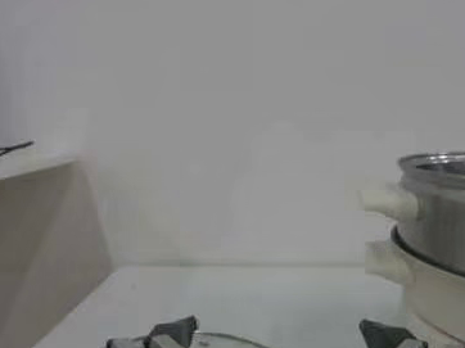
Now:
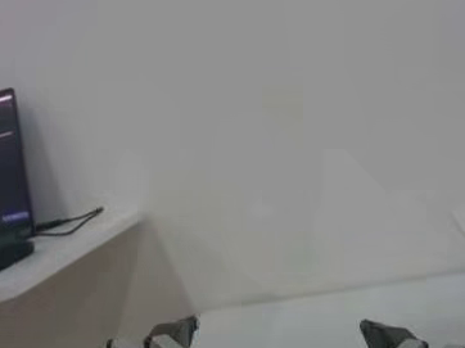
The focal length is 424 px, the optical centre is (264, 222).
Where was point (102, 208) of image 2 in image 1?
[31, 142]
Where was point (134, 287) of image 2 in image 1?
[52, 230]
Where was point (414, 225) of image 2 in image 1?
[337, 213]
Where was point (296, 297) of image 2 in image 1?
[215, 265]
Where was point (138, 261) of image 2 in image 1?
[60, 204]
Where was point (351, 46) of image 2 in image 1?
[307, 31]
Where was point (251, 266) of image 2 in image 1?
[176, 228]
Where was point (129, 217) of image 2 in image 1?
[57, 156]
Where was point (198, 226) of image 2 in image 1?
[129, 179]
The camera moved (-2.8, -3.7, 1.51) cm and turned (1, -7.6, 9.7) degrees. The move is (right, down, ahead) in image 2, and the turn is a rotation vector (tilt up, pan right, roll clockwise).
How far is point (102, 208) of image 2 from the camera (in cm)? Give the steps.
Same point in image 1: (31, 142)
Lens distortion: small
With the camera's turn undone = (31, 142) rotated by (-1, 7.6, -9.7) degrees = (91, 188)
Shift in y = 188 − 208 = -20 px
Pixels from centre = 188 − 222 = -34 px
Depth = (focal length × move down − pixels from centre × move ahead) ÷ shift = (424 × (-3.7) − (-34) × 1.51) ÷ (-20) = (-1568.8 − (-51.34)) ÷ (-20) = -1517.46 ÷ (-20) = 75.9 cm
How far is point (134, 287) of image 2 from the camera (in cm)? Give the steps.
Same point in image 1: (52, 230)
Lens distortion: small
With the camera's turn undone = (52, 230) rotated by (-1, 7.6, -9.7) degrees = (123, 266)
Shift in y = 266 − 287 = -21 px
Pixels from centre = 266 − 222 = 44 px
Depth = (focal length × move down − pixels from centre × move ahead) ÷ shift = (424 × (-3.7) − 44 × 1.51) ÷ (-21) = (-1568.8 − 66.44) ÷ (-21) = -1635.24 ÷ (-21) = 77.9 cm
